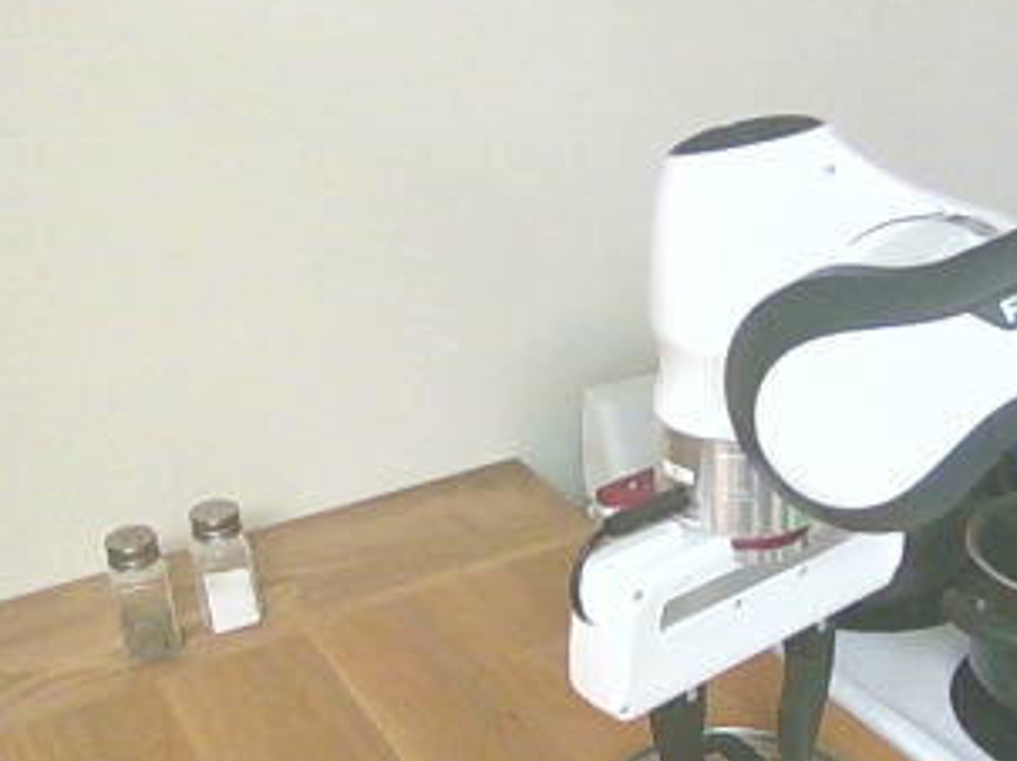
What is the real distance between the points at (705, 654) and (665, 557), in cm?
6.2
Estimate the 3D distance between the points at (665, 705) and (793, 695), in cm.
10.7
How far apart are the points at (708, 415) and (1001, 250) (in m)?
0.181
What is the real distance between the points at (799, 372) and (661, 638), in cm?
18.6
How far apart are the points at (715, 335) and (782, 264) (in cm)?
4.1
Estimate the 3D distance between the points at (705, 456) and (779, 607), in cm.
10.4
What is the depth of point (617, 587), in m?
0.587
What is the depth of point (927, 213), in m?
0.542
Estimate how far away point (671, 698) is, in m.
0.635
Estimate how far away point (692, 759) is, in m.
0.657
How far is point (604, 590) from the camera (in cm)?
59.2
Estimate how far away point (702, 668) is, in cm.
63.1
